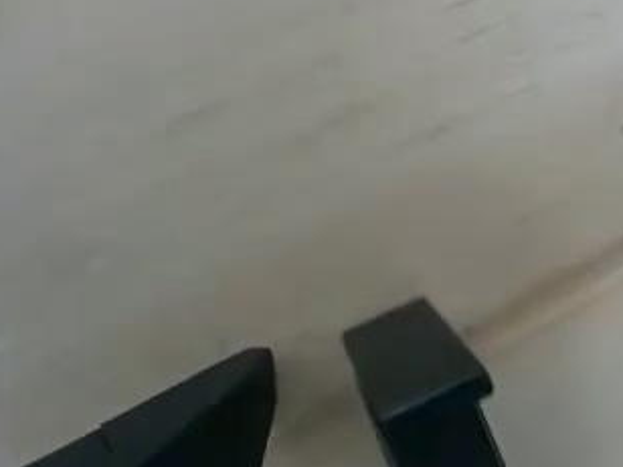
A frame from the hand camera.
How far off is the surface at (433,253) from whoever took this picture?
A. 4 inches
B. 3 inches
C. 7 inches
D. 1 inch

A. 4 inches

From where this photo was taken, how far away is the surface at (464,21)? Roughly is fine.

4 inches.

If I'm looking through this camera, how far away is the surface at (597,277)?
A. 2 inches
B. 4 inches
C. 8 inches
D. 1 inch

B. 4 inches

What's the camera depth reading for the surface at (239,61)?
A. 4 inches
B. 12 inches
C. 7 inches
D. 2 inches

A. 4 inches

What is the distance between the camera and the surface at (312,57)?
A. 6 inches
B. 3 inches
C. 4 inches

C. 4 inches

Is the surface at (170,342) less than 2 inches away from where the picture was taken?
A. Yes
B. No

B. No

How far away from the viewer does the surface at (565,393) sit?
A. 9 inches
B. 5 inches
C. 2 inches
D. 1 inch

B. 5 inches

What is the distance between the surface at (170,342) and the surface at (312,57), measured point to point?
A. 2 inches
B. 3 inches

A. 2 inches

